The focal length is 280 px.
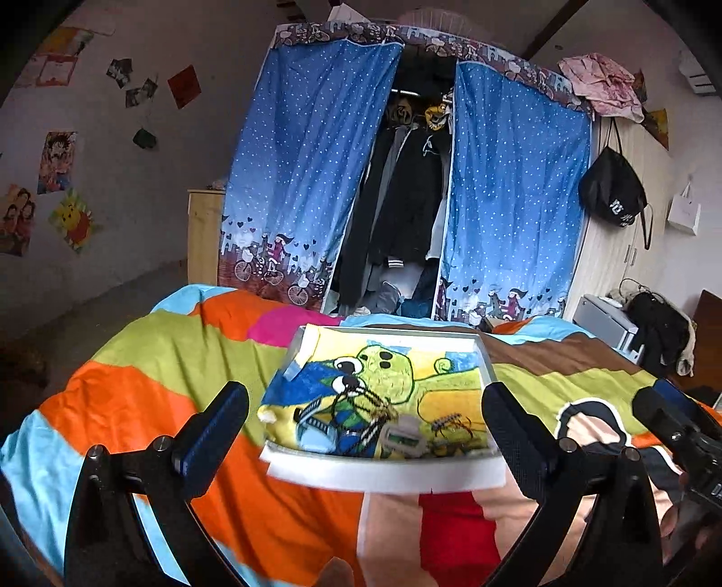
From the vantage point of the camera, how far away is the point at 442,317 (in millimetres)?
1152

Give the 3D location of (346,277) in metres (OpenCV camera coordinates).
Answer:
(-0.068, -0.114, 1.190)

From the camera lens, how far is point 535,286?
100.7cm

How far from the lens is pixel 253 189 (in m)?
1.084

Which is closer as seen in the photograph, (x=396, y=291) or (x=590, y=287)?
(x=590, y=287)

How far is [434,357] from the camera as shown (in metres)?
0.495

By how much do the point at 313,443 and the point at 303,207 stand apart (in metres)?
0.958

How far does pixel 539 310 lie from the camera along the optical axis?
1.027 metres

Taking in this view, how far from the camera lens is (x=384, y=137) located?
0.965 m

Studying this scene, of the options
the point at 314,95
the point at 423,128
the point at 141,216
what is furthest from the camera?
the point at 141,216

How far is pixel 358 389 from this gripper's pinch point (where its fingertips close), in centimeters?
32.4

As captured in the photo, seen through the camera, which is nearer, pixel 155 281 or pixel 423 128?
pixel 423 128

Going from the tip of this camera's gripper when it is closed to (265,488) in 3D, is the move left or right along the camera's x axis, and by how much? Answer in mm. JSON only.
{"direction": "left", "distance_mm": 121}

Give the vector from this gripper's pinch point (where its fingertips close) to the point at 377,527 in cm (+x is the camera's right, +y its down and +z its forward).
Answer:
(2.0, 24.9, 13.8)

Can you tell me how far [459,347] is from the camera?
0.505 metres

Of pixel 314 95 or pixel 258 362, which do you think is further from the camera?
pixel 314 95

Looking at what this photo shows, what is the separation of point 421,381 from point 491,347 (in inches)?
8.12

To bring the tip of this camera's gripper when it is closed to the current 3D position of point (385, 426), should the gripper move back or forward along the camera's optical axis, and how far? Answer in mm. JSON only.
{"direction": "forward", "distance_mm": 221}

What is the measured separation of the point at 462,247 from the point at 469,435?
834 mm

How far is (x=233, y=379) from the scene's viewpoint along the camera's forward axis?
0.430 meters

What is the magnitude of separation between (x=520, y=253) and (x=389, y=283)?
795mm

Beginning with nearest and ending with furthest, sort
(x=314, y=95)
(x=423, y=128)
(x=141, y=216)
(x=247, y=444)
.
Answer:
(x=247, y=444), (x=314, y=95), (x=423, y=128), (x=141, y=216)

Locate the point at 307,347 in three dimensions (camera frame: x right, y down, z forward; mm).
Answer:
(-99, 79, 493)

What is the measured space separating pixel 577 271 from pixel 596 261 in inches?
5.41

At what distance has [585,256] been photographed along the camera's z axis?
995 mm

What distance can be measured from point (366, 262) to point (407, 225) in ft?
0.757

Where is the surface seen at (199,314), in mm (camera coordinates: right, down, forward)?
(-365, 23, 545)
